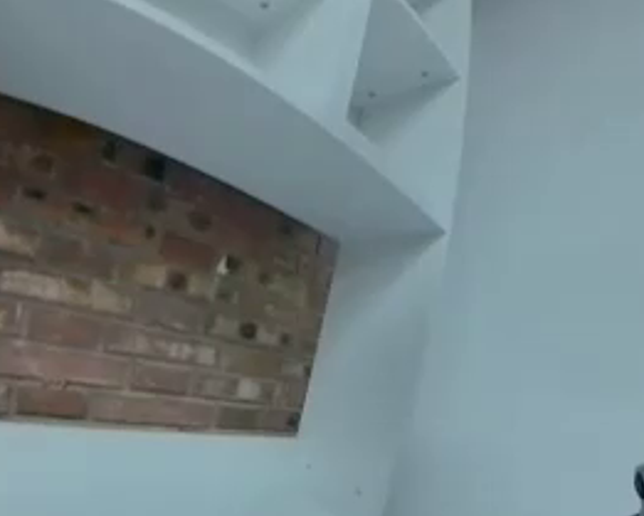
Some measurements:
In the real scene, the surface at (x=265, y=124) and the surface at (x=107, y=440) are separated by 47.1 centimeters, point to point.
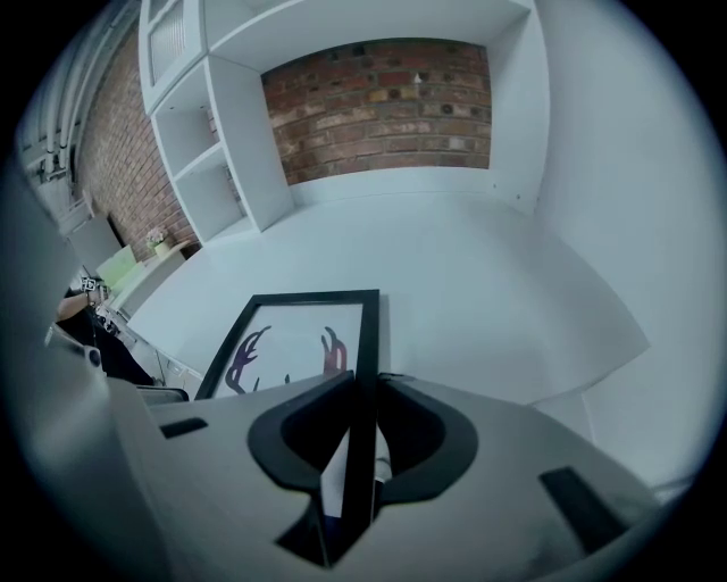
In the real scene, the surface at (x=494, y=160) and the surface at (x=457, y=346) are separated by 61.5 centimeters, point to point.
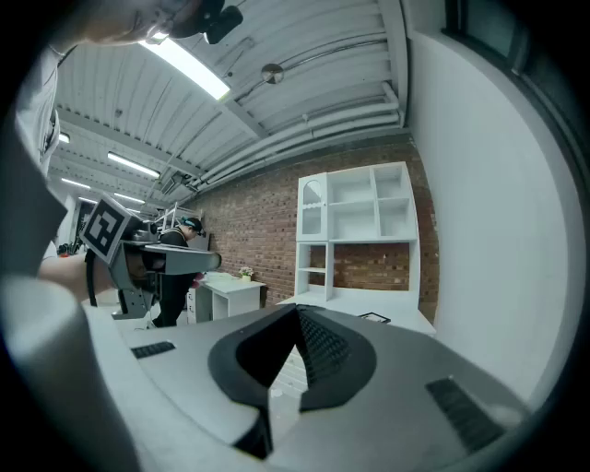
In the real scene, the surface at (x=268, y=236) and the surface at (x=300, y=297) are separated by 96.6 centimeters, point to point.
